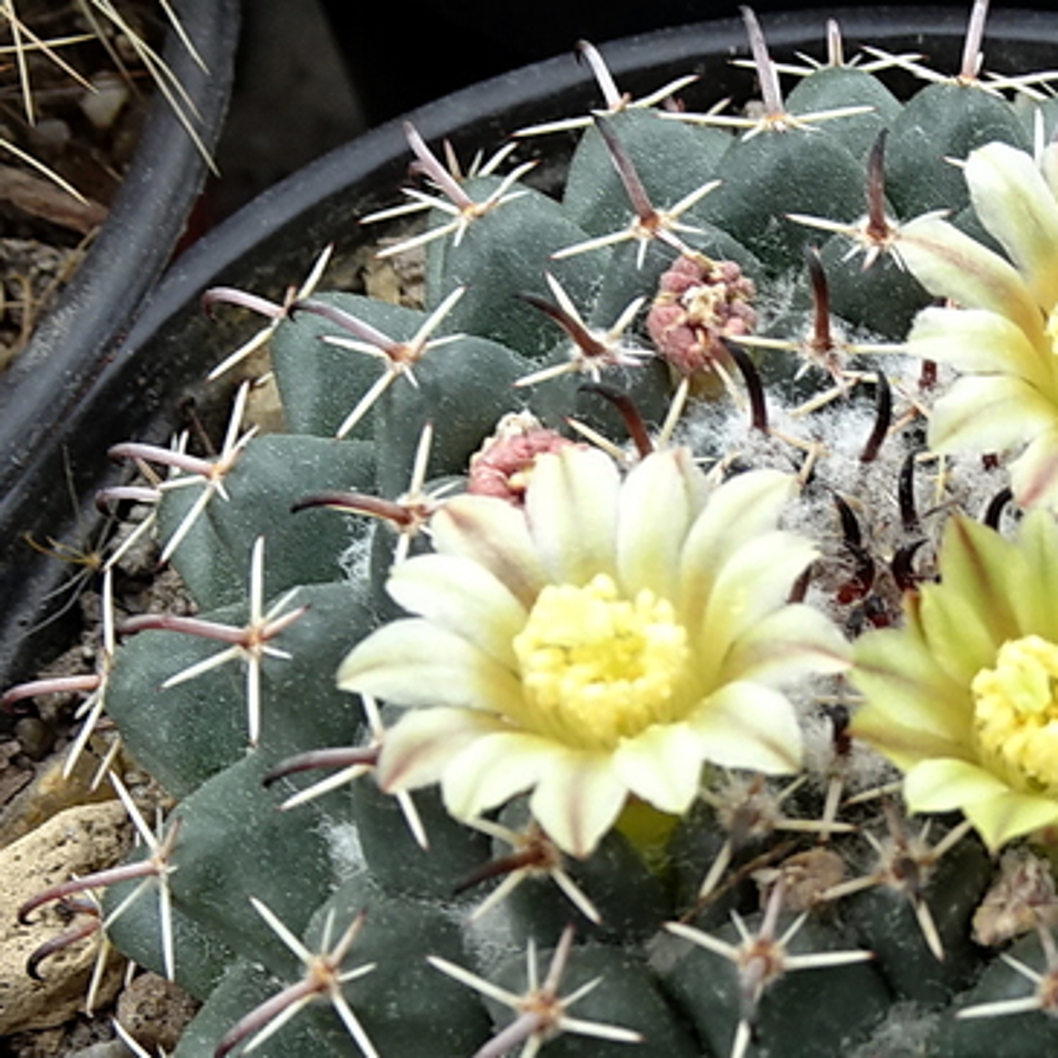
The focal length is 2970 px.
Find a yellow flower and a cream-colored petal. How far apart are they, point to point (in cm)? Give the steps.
Yellow flower: at (595, 644), depth ≈ 12.8 cm
Cream-colored petal: at (427, 671), depth ≈ 12.7 cm
Offset across the image ≈ 0.7 cm
Depth offset = 12.8 − 12.7 = 0.1 cm
Total distance = √(offset across the image² + depth offset²) = √(0.7² + 0.1²) = 0.7 cm
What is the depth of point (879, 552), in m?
0.14
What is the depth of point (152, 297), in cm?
20.5
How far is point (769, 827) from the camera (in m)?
0.13
